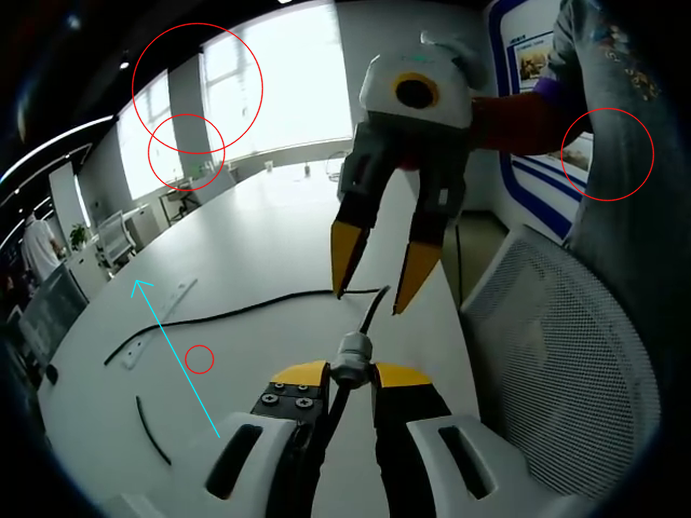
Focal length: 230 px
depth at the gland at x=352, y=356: 0.11 meters.
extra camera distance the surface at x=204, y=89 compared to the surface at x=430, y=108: 1.75 meters.
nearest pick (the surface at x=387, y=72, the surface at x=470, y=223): The surface at x=387, y=72.
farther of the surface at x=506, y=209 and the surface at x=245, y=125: The surface at x=245, y=125.
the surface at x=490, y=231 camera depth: 2.06 meters.
